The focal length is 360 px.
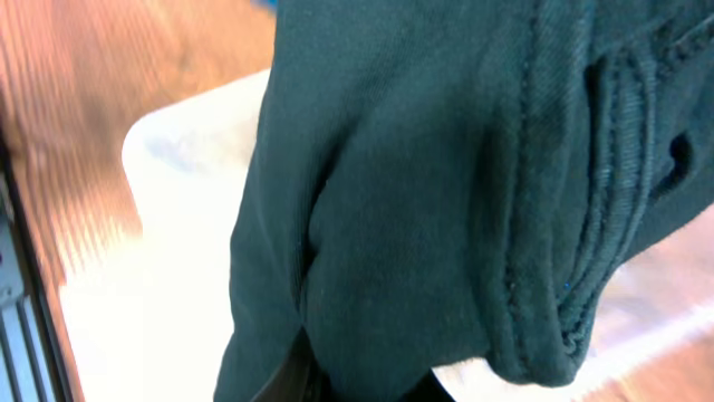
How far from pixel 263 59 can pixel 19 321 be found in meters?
0.354

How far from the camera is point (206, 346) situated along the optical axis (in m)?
0.341

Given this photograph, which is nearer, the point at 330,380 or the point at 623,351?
the point at 330,380

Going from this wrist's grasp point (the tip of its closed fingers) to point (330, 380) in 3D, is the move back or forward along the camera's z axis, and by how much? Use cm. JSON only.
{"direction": "back", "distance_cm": 3.3}

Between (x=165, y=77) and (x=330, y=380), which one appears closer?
(x=330, y=380)

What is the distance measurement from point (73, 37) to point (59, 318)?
31.2 cm

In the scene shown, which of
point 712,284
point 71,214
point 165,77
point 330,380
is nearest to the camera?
point 330,380

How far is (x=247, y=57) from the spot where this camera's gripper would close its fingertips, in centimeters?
38.9

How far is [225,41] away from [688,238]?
506 mm

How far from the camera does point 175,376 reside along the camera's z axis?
33.9cm

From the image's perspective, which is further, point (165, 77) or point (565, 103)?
point (165, 77)

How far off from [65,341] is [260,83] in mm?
315

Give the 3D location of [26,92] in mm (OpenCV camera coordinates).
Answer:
(-366, -120, 401)

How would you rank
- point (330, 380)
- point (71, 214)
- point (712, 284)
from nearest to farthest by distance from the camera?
1. point (330, 380)
2. point (712, 284)
3. point (71, 214)

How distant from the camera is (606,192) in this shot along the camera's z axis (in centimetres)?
7.1

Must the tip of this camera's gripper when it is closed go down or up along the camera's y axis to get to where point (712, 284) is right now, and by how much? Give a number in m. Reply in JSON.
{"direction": "down", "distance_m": 0.042}

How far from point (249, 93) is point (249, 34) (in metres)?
0.186

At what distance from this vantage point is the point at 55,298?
35.4cm

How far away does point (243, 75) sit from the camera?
1.325 feet

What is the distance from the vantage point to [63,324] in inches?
13.71

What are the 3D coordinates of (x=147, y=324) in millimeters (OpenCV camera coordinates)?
(-200, 121, 349)

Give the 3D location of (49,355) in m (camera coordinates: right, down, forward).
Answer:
(-0.287, 0.147, 0.339)

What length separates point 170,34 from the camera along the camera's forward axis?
16.31 inches

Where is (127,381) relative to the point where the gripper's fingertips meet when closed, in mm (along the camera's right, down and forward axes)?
(-214, 137, 245)

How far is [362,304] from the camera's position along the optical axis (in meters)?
0.068

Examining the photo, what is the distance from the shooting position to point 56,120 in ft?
1.292

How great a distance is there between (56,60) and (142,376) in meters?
0.361
